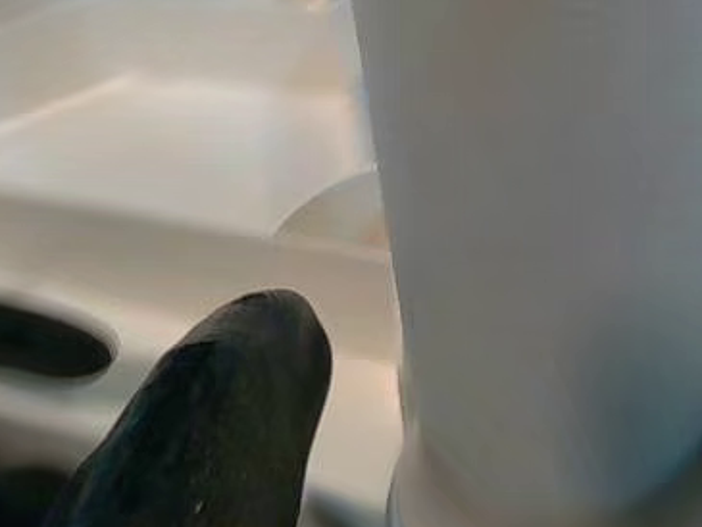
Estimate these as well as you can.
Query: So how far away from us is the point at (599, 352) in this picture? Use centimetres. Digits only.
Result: 6.9
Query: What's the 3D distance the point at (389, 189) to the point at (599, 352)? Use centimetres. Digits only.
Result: 2.5
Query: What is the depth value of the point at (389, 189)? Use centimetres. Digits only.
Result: 7.5
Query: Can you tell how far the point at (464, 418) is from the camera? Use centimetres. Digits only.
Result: 8.2
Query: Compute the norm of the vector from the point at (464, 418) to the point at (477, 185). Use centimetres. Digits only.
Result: 2.8
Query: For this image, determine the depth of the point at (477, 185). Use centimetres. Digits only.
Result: 6.5
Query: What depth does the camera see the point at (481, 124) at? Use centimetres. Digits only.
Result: 6.1
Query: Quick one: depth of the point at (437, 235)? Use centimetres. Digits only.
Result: 7.1
